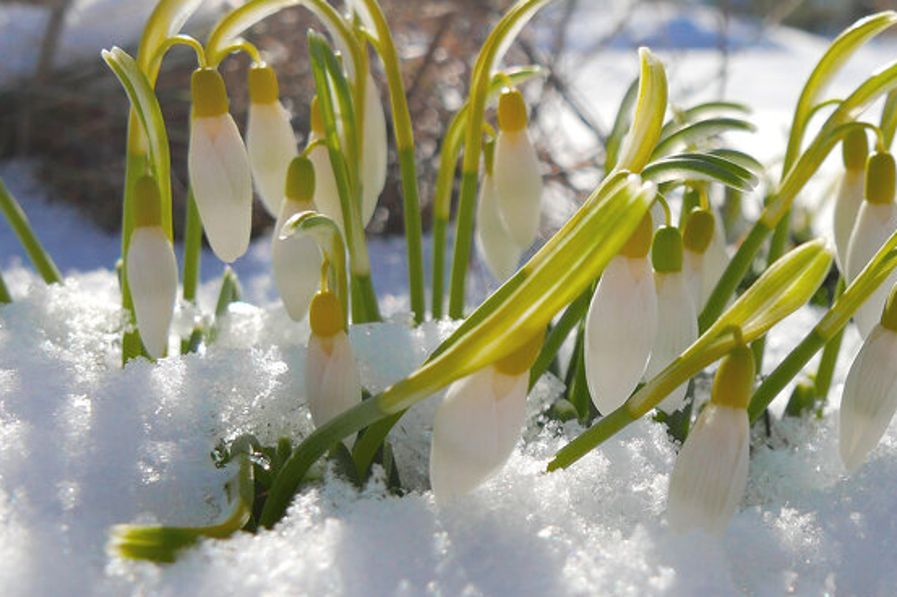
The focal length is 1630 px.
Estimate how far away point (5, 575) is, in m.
0.196
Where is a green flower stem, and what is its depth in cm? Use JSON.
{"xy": [472, 127], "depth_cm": 26.2}
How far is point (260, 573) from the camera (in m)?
0.201
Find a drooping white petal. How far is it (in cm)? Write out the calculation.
Location: (620, 330)
Opposite edges: (607, 409), (631, 258)
Size in pixels = √((631 − 607)² + (409 − 258)²) = 153 px
Physical size ≈ 1.9 cm
Depth = focal length × physical size ÷ size in pixels = 1630 × 1.9 ÷ 153 = 20.2 cm
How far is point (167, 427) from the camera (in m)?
0.230
